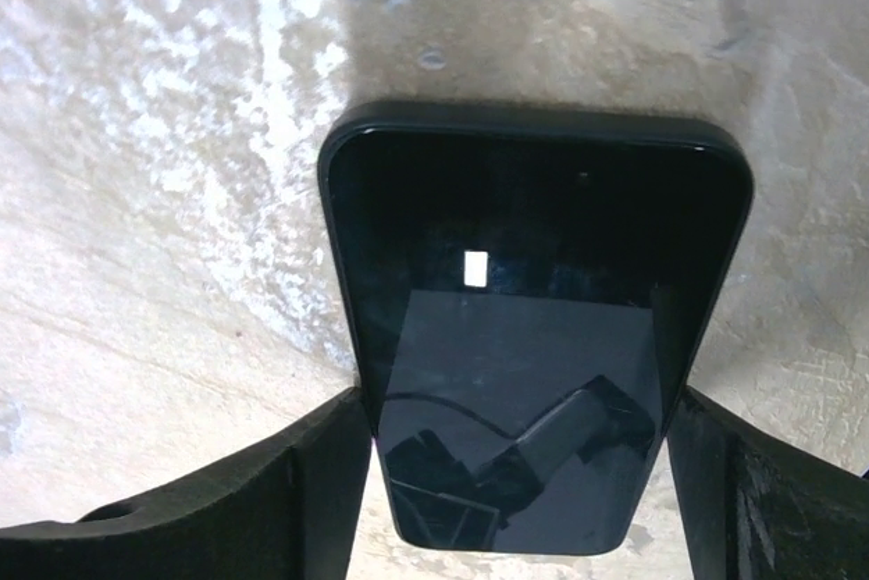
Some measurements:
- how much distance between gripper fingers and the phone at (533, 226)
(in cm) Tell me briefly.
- approx 5.6 centimeters
